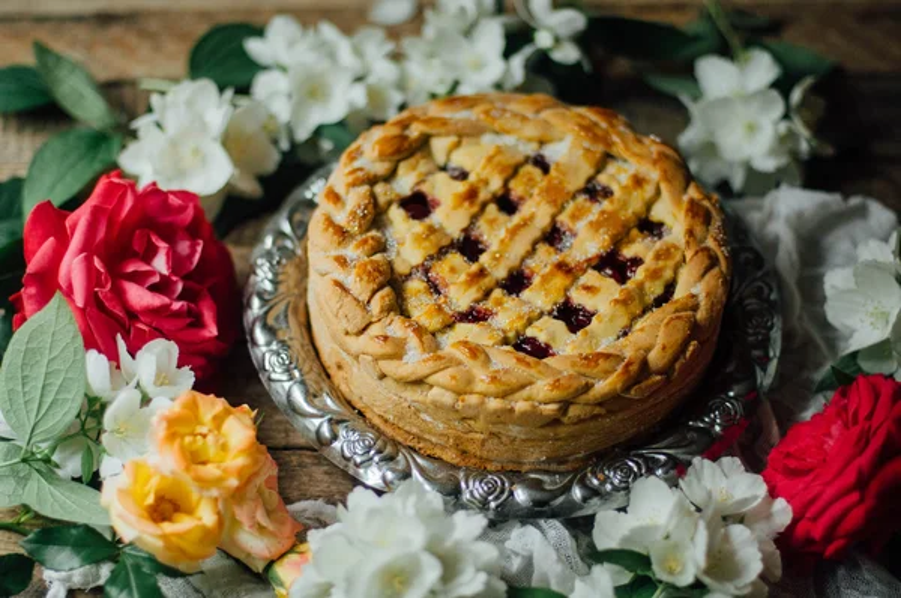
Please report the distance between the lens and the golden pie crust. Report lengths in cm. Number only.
85.2
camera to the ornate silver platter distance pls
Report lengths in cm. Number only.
81.0
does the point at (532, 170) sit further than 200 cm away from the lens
no
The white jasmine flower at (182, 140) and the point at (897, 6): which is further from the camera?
point at (897, 6)
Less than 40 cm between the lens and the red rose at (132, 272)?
no
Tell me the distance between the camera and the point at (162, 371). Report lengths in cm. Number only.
79.8
